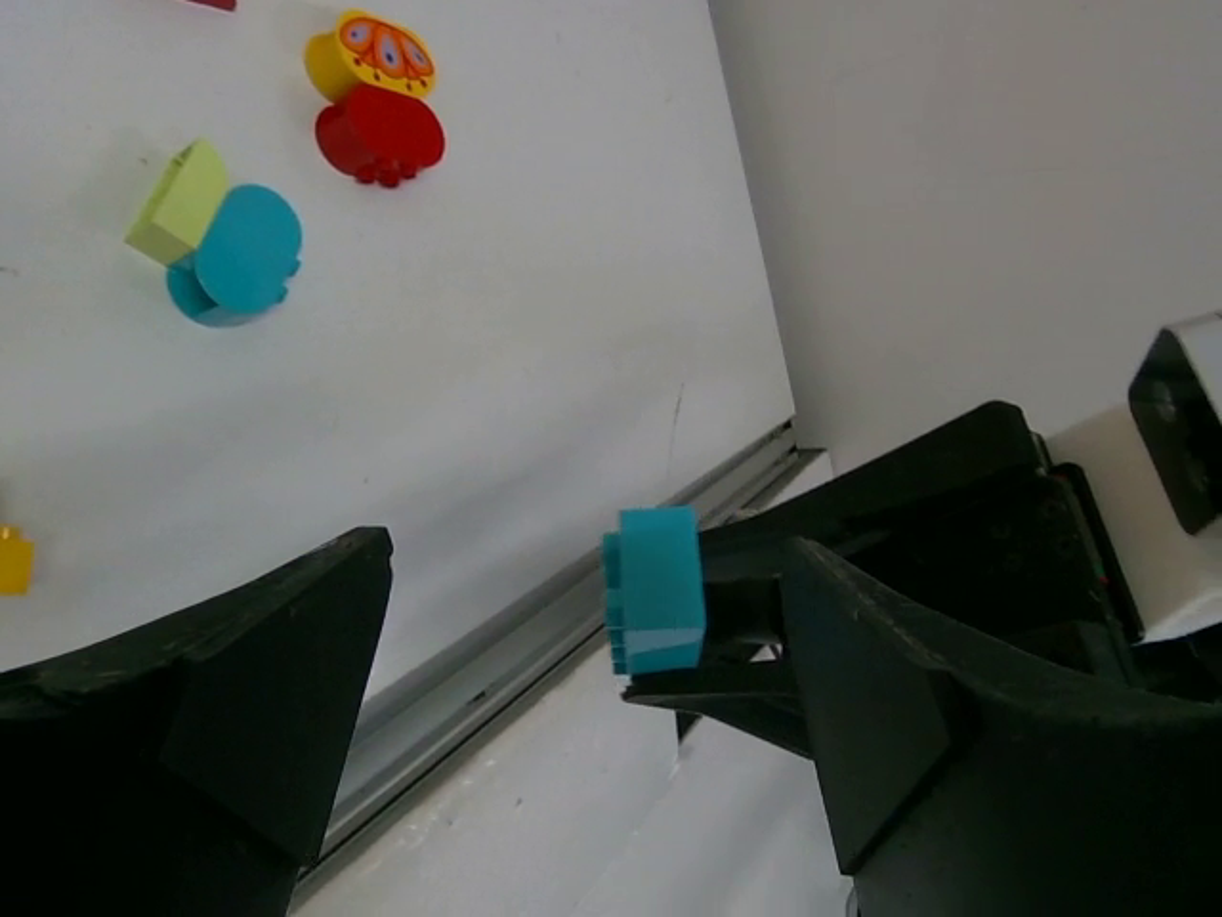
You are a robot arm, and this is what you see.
Question: 4cm wide hole, the teal-blue lego at (652, 558) pass or not
(Y/N)
Answer: Y

Question: How far is the teal-blue lego at (652, 558) from me, looking through this camera (cm)? No need to be exact.
Answer: 19

